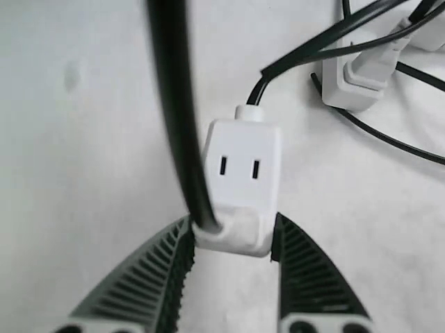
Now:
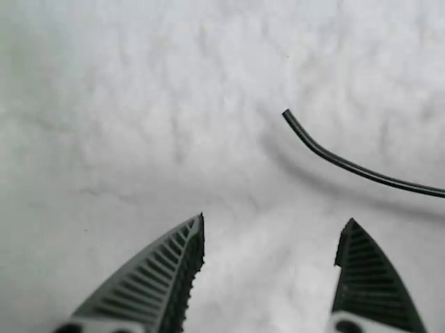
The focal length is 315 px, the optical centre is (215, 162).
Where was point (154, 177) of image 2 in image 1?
out of view
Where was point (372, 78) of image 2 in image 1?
out of view
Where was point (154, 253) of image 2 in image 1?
on the gripper
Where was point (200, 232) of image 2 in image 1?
on the gripper
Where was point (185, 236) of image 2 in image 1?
on the gripper
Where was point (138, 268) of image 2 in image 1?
on the gripper
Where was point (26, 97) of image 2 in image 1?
out of view
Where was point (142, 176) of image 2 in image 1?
out of view
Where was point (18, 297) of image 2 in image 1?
out of view
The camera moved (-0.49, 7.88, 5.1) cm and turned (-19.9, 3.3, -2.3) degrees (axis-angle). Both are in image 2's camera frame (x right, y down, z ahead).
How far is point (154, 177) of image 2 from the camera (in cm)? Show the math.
Same point in image 1: out of view, so can't triangulate
Estimated depth ≈ 13.8 cm
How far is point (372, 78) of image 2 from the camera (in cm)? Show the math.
Same point in image 1: out of view, so can't triangulate
Estimated depth ≈ 12.6 cm
